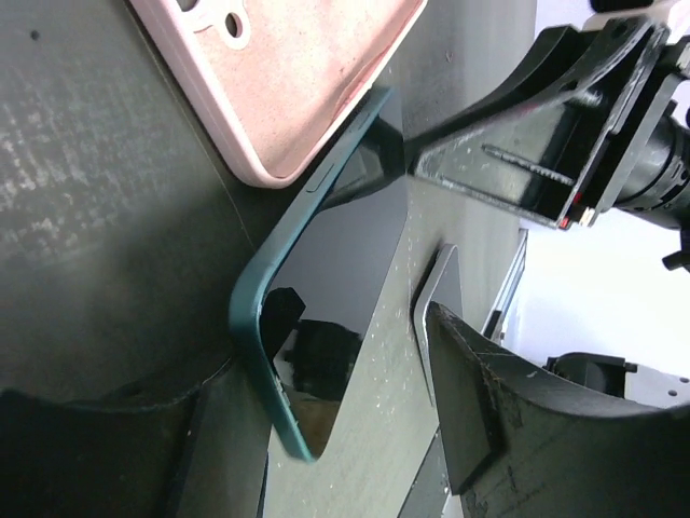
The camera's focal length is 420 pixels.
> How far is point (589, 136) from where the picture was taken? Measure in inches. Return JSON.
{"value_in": 7.9}
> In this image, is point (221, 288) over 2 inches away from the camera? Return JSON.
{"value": true}
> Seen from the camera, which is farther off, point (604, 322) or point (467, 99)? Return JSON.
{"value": "point (604, 322)"}
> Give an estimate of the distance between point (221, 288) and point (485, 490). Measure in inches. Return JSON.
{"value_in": 3.5}
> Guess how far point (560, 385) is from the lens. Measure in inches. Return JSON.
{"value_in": 3.1}
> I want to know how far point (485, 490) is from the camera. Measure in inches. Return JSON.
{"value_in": 3.2}
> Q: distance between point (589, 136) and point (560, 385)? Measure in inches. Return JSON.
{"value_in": 6.5}
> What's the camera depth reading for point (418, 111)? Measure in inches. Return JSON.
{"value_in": 9.4}
